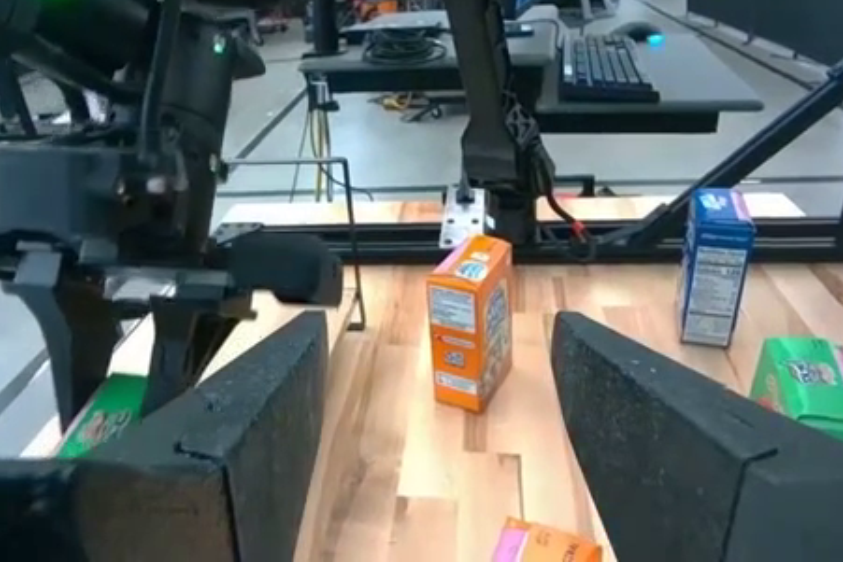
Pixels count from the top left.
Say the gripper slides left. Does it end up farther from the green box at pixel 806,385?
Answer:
Yes.
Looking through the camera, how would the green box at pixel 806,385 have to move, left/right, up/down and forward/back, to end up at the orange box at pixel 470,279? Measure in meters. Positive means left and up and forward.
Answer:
[0.161, 0.047, 0.126]
